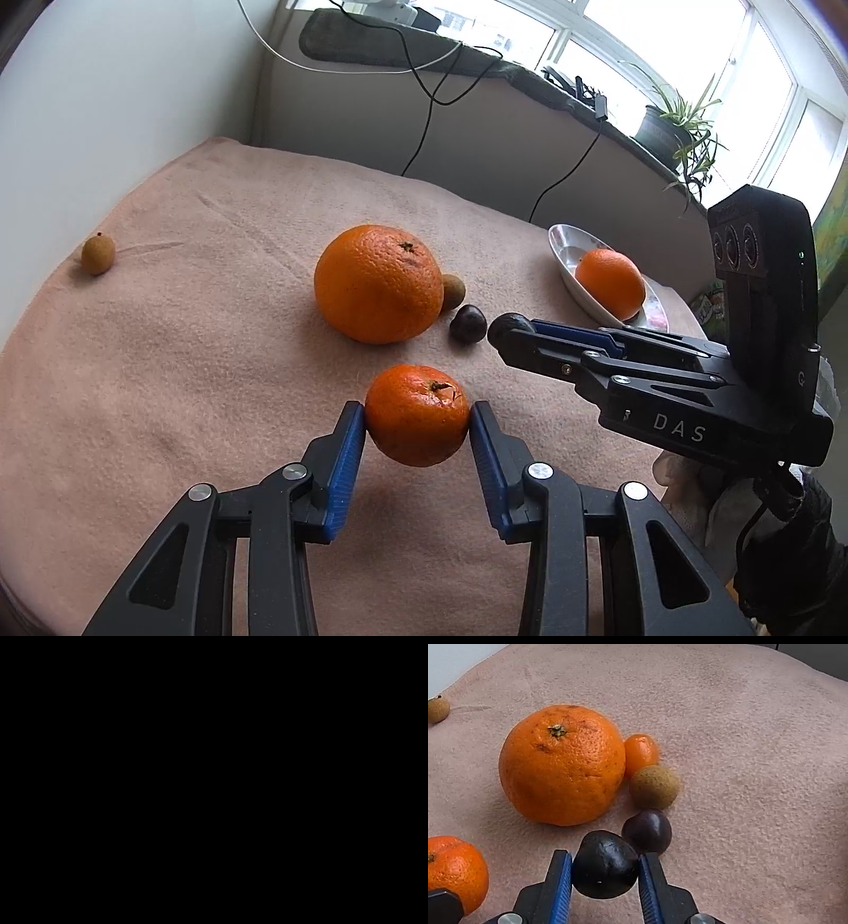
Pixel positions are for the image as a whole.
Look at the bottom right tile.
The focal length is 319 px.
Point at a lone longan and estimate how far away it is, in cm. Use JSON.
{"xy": [437, 709], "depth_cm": 29.8}
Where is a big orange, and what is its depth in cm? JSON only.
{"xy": [562, 763], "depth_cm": 15.6}
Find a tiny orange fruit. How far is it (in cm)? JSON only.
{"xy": [642, 753], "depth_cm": 18.9}
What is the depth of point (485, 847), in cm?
18.5
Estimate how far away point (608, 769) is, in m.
0.164
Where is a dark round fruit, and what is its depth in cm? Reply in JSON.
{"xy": [605, 870], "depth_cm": 11.6}
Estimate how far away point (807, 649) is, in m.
0.332
